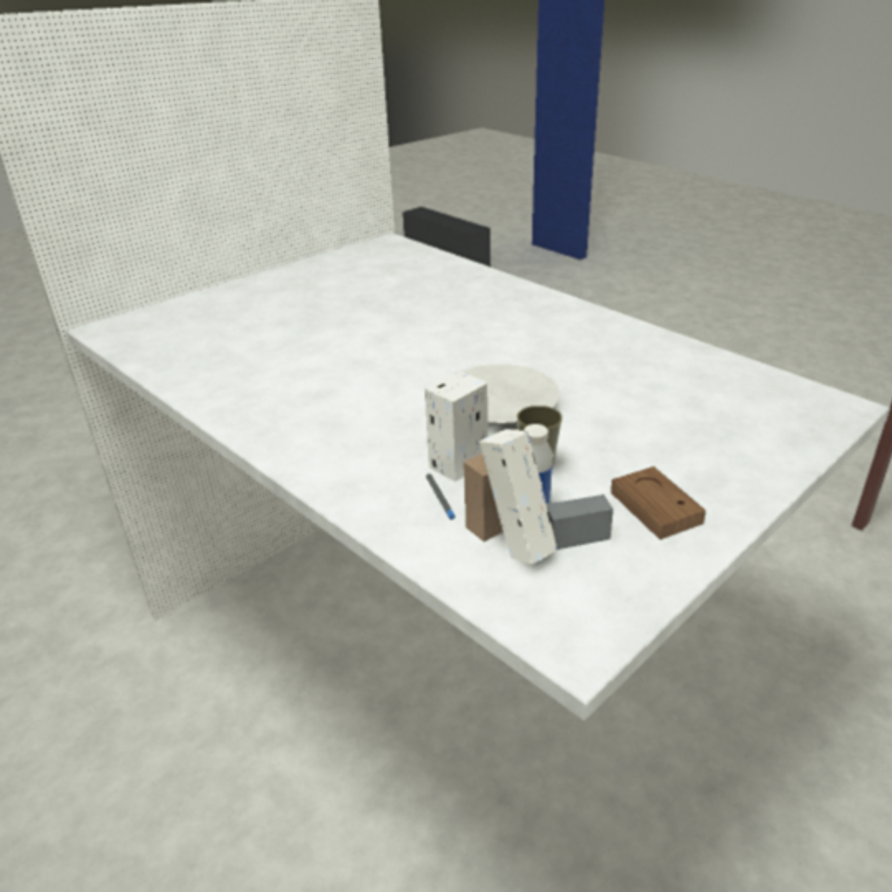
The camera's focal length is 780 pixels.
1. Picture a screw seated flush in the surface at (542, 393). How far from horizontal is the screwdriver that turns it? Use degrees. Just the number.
70
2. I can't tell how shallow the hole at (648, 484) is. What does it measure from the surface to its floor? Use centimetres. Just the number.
0.4
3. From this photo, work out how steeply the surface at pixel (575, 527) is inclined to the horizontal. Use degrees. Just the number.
90
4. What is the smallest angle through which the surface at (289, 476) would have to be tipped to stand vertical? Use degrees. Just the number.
89
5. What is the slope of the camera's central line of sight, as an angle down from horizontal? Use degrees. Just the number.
33
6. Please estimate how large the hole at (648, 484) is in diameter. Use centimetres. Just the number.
3.7
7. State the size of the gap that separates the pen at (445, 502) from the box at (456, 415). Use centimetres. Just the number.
1.1
